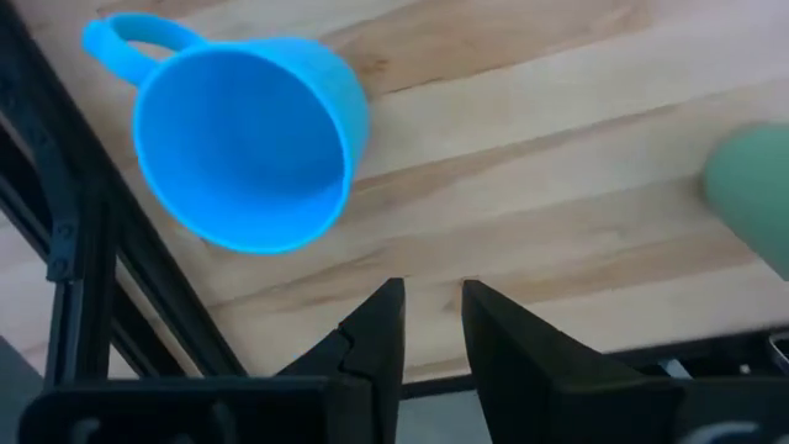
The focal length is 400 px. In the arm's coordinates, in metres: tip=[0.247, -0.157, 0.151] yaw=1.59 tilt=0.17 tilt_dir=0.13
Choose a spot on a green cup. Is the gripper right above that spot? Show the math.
Green cup: pixel (746, 170)
Where the gripper would land: (408, 121)
Gap right in the picture ≈ 0.175 m
Gap up in the picture ≈ -0.007 m
Picture right, in the arm's axes = (cos(yaw), sin(yaw)) = (cos(1.59), sin(1.59)) = (-0.019, 1.000)
Picture up, in the arm's axes = (-sin(yaw), cos(yaw)) = (-1.000, -0.019)
Move = gap right × picture right + gap up × picture up = 0.175 × (-0.019, 1.000) + (-0.007) × (-1.000, -0.019) = (0.004, 0.175) m
New position = tip + move = (0.247, -0.157) + (0.004, 0.175) = (0.251, 0.018) m
Length of the move = √(0.004² + 0.175²) = 0.175 m
Lined up (within 0.02 m)? 0.175 ≥ 0.02, so no
